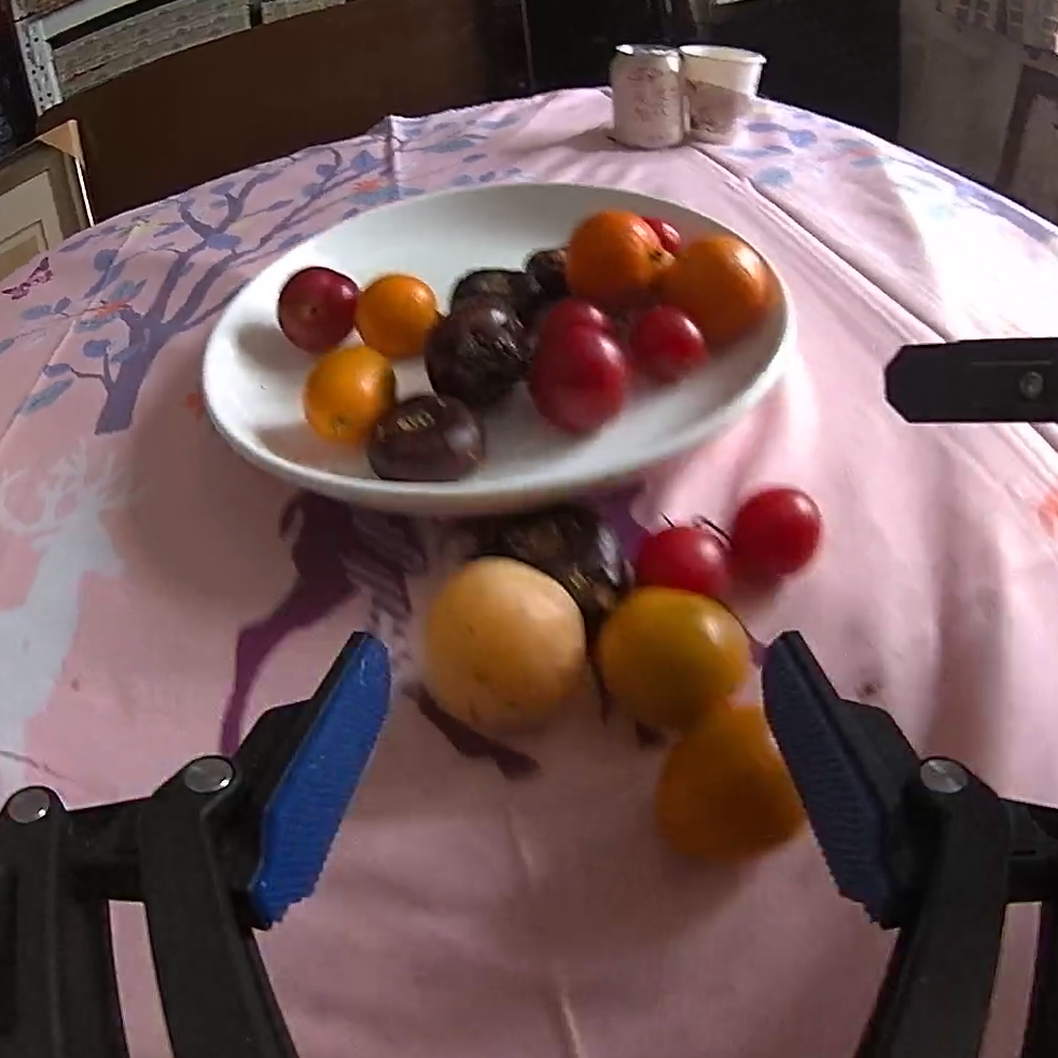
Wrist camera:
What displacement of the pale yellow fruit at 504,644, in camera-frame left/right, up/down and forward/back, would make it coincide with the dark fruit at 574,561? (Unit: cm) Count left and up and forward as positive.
[-1.7, 1.6, 3.4]
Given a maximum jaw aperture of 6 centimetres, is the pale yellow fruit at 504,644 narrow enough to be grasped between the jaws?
Yes
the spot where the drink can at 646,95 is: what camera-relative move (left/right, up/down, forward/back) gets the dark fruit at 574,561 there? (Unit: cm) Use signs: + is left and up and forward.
[-6.1, 34.8, 30.6]
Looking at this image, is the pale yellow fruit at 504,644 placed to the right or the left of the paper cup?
left
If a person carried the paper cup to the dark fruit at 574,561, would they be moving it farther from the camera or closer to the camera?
closer
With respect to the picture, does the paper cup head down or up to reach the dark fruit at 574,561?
down
